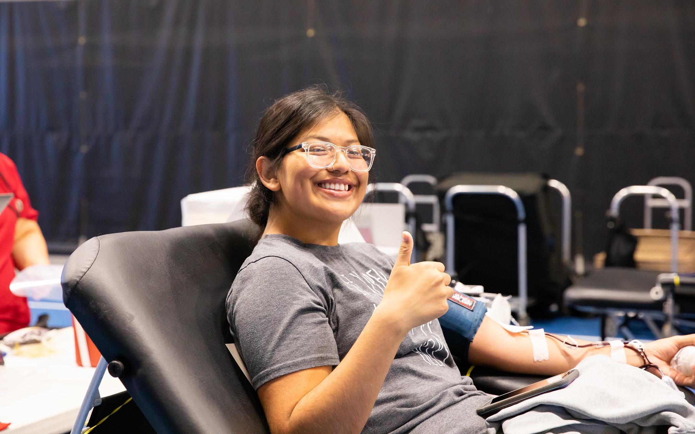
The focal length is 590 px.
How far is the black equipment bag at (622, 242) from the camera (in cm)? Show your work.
Edge pixels: (620, 218), (616, 266)
Actual size across the line of sight ~ 31.2 cm
Size in pixels = sqrt((620 - 616)**2 + (266 - 218)**2) = 48 px
Distance from the camera = focal length * actual size / size in pixels = 590 * 31.2 / 48 = 383.5 cm
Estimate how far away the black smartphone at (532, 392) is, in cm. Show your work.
Edge pixels: (476, 412), (579, 373)
Actual size across the line of sight ~ 19.4 cm
Size in pixels = sqrt((579 - 476)**2 + (412 - 373)**2) = 110 px
Distance from the camera = focal length * actual size / size in pixels = 590 * 19.4 / 110 = 104.1 cm
